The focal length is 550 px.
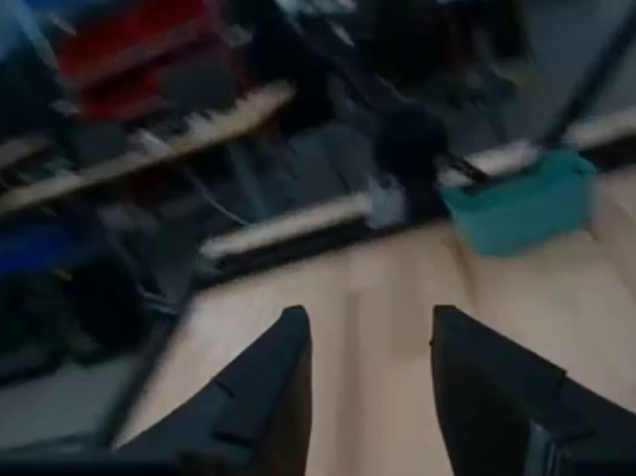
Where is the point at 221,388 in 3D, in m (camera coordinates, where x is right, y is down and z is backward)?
(-0.013, 0.020, -0.072)

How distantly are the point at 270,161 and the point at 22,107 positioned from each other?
1.96 metres

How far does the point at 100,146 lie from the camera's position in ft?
9.74

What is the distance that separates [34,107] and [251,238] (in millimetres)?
3673

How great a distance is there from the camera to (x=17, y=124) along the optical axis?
395.7 cm

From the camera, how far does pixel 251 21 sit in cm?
357.4

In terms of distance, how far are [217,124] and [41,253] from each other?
128.4 centimetres

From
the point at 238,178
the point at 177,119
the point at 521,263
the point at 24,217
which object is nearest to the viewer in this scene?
the point at 521,263

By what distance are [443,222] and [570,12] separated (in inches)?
173.07

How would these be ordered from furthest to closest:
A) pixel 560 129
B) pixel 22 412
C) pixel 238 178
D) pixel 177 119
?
pixel 238 178, pixel 177 119, pixel 22 412, pixel 560 129

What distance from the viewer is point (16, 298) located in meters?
2.69

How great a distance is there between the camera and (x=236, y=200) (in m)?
3.44

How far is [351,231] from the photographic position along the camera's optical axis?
0.79 meters

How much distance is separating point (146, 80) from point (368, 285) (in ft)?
11.36

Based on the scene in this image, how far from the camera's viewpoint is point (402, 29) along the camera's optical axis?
507 mm

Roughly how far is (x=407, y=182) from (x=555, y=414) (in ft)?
2.27

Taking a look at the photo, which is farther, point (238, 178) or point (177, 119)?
point (238, 178)

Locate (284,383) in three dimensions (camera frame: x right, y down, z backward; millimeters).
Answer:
(-5, 19, -73)

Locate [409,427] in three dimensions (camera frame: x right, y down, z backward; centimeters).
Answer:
(7.3, 15.3, -44.1)

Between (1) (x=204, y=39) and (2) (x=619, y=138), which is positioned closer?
(2) (x=619, y=138)

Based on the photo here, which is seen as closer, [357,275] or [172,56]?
[357,275]

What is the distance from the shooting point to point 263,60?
363.2cm

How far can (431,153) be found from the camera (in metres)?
0.71
